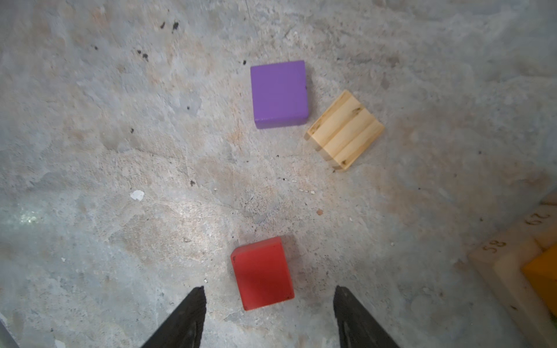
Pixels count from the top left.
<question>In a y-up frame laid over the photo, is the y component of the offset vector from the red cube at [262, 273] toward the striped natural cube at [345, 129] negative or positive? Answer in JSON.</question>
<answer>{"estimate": "positive"}</answer>
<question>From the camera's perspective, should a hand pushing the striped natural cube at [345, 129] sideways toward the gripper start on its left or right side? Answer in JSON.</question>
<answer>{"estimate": "right"}</answer>
